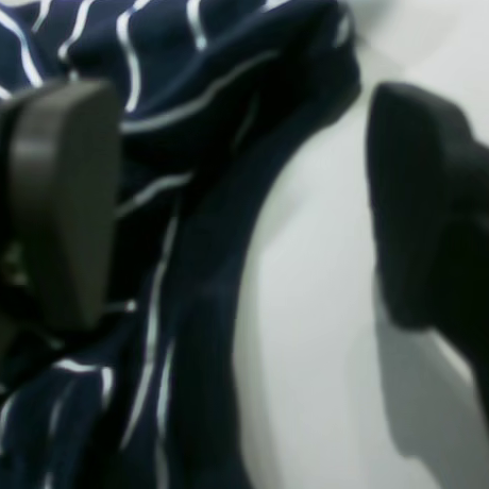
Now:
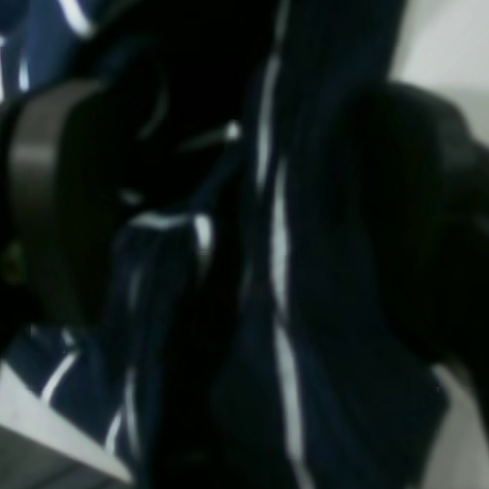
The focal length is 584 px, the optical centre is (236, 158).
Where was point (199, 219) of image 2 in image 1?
[105, 370]
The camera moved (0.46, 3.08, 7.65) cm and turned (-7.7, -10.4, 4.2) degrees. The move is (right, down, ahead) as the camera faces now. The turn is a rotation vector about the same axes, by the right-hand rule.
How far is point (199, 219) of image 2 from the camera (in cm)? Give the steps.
Same point in image 1: (105, 370)
Lens distortion: small
Without the rotation = (105, 370) rotated by (7.7, 10.4, -4.2) degrees = (228, 286)
Shift in y = 286 − 219 = 67 px
Pixels from centre = 286 − 158 = 128 px
Depth = (focal length × move down − pixels from centre × move ahead) / shift = (584 × 3.08 − 128 × 7.65) / 67 = (1798.72 − 979.2) / 67 = 819.52 / 67 = 12.2 cm
